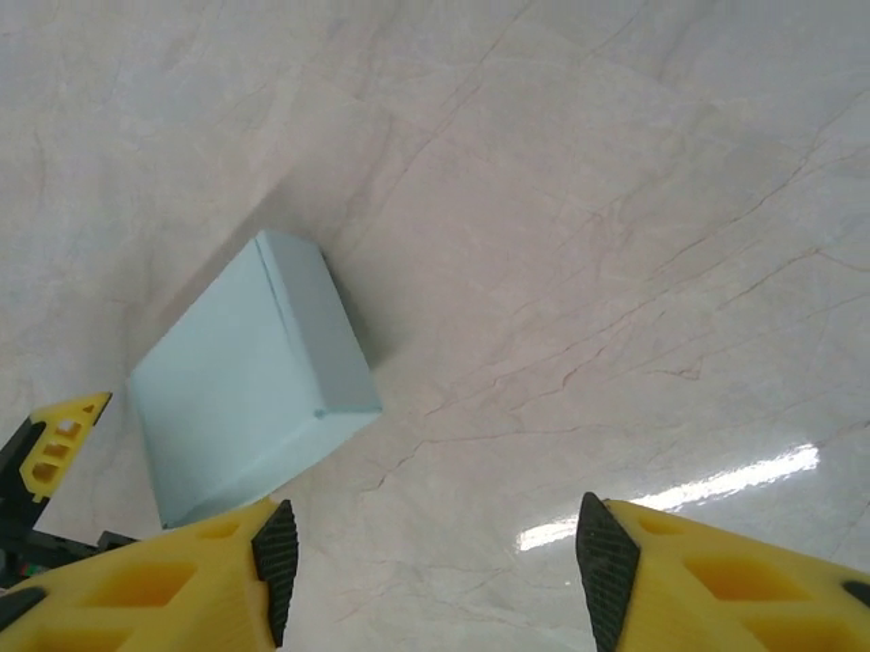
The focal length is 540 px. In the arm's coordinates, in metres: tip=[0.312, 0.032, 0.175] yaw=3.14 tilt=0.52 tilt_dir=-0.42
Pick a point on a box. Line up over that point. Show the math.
Box: at (252, 387)
Spot straight below the gripper: (608, 320)
Error right in the picture ≈ -0.159 m
Error up in the picture ≈ -0.037 m
Picture right, in the arm's axes = (cos(yaw), sin(yaw)) = (cos(3.14), sin(3.14)) = (-1.000, 0.002)
Picture up, in the arm's axes = (-sin(yaw), cos(yaw)) = (-0.002, -1.000)
Move = error right × picture right + error up × picture up = -0.159 × (-1.000, 0.002) + (-0.037) × (-0.002, -1.000) = (0.159, 0.037) m
Goal = tip + move = (0.312, 0.032) + (0.159, 0.037) = (0.471, 0.069) m
Length of the move = √(0.159² + 0.037²) = 0.163 m
Lined up before the move (within 0.02 m)? 0.163 ≥ 0.02, so no
